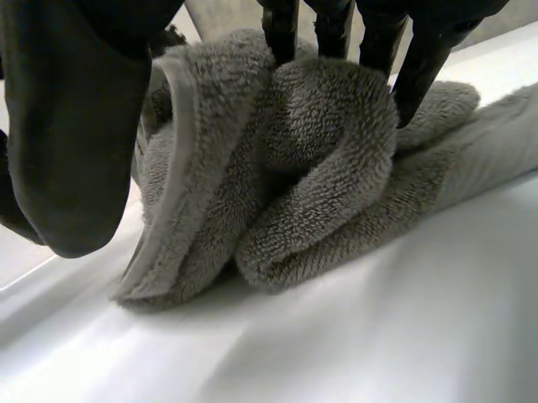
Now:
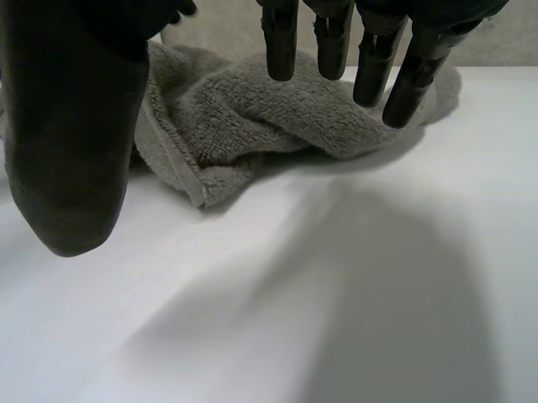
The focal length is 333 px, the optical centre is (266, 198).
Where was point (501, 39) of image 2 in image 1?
out of view
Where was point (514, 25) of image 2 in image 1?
out of view
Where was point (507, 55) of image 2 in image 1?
out of view
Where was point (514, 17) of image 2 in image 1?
out of view
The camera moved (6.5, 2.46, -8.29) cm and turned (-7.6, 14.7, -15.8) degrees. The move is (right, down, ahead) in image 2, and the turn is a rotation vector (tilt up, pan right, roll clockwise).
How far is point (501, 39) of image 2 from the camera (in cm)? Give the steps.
Match in image 1: out of view, so can't triangulate
Depth ≈ 57.5 cm
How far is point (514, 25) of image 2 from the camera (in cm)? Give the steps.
Match in image 1: out of view, so can't triangulate
Depth ≈ 55.9 cm
